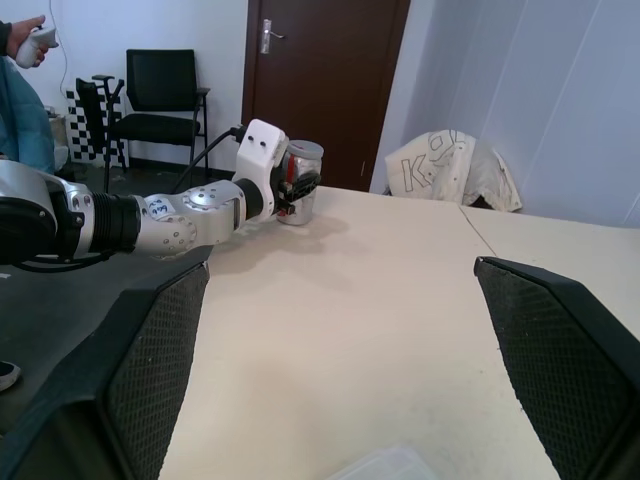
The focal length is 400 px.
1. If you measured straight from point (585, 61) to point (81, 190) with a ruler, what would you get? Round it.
About 113 cm.
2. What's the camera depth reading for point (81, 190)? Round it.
Around 33 cm.
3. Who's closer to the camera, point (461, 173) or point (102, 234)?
Point (102, 234) sits closer.
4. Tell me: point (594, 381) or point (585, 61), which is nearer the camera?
That would be point (594, 381).
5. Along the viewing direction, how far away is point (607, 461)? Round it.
I'd estimate 6 cm.
